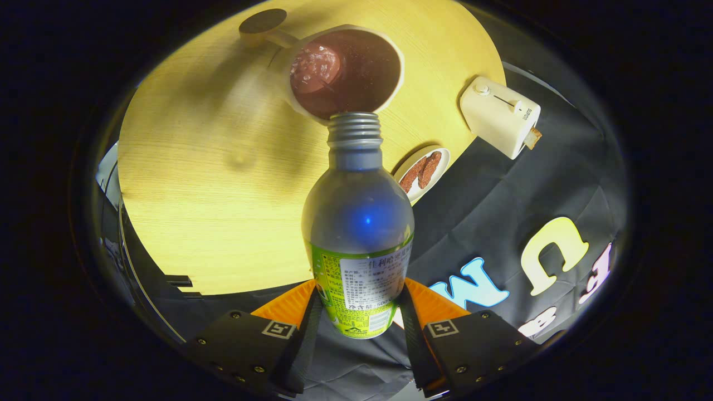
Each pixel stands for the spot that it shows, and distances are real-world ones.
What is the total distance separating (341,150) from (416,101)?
27.5 centimetres

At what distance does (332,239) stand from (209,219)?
26.7 cm

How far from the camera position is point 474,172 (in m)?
0.588

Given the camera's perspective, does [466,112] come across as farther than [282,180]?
Yes

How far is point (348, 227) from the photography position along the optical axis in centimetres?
7.7

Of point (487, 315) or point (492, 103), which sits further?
point (492, 103)

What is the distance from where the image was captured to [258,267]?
1.292 ft

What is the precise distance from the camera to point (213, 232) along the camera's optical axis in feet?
0.772

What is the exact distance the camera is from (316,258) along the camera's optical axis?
90 mm

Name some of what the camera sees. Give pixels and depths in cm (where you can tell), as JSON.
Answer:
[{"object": "uncapped bottle", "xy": [359, 222], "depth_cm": 7.7}, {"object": "cup", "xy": [345, 69]}]

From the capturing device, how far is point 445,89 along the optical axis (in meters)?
0.258

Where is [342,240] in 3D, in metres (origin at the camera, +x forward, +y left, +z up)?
(0.078, 0.008, -0.017)

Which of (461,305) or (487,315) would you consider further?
(461,305)

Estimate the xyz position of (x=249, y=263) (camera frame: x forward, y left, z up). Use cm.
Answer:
(35.7, 26.8, -15.1)

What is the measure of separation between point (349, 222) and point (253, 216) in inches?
10.29

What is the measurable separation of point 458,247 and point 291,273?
1.995ft

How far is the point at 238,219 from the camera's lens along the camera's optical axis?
253mm

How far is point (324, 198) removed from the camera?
8.2cm
